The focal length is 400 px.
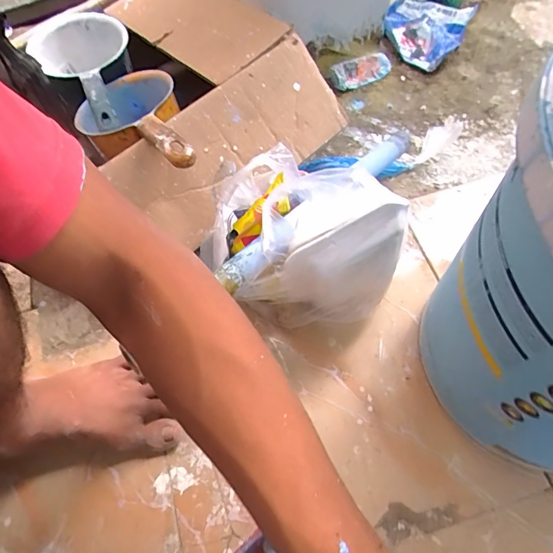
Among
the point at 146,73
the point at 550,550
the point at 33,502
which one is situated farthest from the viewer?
the point at 146,73

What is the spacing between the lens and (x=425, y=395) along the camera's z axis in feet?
1.59

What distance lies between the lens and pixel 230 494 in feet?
1.50

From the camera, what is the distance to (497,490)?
1.449 ft

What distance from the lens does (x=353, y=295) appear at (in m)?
0.47

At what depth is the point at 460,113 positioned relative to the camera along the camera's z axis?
2.242ft

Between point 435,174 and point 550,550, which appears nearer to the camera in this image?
point 550,550

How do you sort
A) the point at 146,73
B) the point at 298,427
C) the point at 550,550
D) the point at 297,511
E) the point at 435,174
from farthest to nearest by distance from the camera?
1. the point at 435,174
2. the point at 146,73
3. the point at 550,550
4. the point at 298,427
5. the point at 297,511

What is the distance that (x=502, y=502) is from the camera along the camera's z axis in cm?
43.7

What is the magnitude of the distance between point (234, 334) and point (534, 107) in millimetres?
220

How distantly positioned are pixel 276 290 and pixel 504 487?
331 mm

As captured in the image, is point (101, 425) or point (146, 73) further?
point (146, 73)

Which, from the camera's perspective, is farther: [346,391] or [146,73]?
[146,73]

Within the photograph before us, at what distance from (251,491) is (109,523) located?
314 millimetres

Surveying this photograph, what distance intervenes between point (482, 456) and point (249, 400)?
0.35 metres

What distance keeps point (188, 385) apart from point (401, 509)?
0.33m

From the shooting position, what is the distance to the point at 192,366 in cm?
24.0

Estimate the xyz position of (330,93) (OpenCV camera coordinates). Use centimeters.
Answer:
(8.0, -27.2, 60.2)

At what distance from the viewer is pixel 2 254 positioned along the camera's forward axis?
0.20 m

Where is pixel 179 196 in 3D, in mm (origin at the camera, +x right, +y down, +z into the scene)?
(-123, -101, 510)

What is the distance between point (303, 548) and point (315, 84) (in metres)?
0.57

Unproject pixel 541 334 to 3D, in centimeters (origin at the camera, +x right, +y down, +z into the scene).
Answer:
(17.7, 3.9, 26.9)

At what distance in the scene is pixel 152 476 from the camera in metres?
0.47
